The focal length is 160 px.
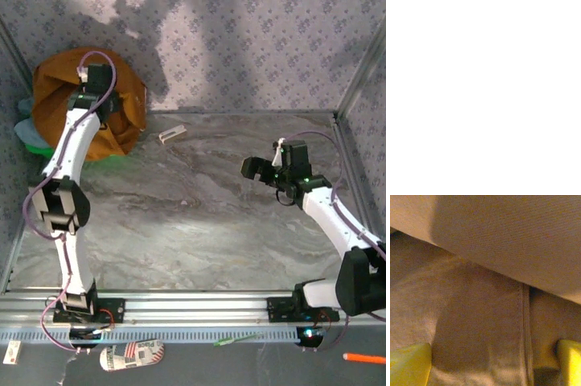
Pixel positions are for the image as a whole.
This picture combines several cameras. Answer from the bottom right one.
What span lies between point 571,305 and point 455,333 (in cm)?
7.1

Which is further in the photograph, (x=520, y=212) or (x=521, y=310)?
(x=521, y=310)

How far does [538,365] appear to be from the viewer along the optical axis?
0.271 ft

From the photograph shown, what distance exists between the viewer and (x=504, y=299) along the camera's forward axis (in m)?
0.095

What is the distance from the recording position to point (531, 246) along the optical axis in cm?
6.0

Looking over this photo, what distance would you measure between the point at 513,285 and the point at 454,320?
42 mm

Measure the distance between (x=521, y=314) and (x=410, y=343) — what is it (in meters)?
0.073

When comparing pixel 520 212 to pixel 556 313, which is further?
pixel 556 313

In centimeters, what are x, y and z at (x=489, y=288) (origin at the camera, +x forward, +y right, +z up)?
(9.8, 0.2, 0.1)

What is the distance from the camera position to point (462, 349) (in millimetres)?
93

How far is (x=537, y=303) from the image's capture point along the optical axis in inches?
3.43

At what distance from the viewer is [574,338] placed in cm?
8.7

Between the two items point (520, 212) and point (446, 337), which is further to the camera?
point (446, 337)

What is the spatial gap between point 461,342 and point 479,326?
14 millimetres

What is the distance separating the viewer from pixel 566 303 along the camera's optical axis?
0.288 feet

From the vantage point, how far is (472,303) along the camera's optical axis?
9.7 cm

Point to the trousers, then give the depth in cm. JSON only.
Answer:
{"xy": [481, 314], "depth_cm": 9.5}

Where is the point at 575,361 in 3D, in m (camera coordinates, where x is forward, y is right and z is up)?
(0.071, 0.043, -0.033)
